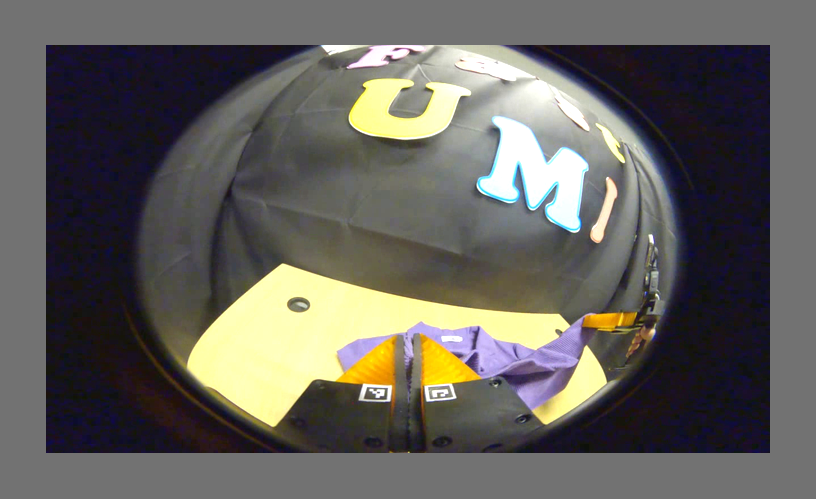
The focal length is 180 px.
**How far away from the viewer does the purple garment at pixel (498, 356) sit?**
Approx. 33.3 cm

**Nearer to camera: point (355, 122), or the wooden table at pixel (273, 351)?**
The wooden table at pixel (273, 351)

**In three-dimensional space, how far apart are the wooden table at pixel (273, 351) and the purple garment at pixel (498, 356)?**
Approx. 49.5 cm

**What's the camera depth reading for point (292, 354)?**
Approx. 23.4 cm

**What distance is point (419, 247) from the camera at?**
Approx. 48.0 cm

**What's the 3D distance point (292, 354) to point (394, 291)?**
Approx. 36.1 cm

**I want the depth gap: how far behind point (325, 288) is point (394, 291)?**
Approx. 8.5 cm

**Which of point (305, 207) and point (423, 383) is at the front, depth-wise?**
Point (423, 383)

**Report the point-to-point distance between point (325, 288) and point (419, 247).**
Approx. 28.9 cm

